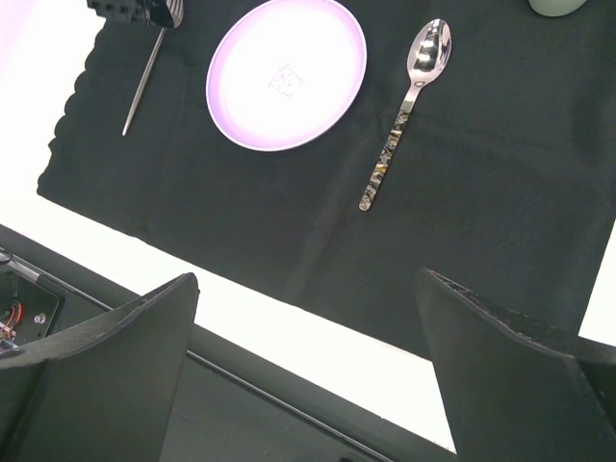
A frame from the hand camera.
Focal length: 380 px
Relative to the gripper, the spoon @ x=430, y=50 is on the right.
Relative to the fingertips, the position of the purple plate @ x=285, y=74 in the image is higher.
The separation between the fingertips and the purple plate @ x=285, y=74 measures 37.5 cm.
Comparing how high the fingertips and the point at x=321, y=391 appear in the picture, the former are higher.
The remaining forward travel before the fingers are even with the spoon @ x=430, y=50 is 31.5 cm.
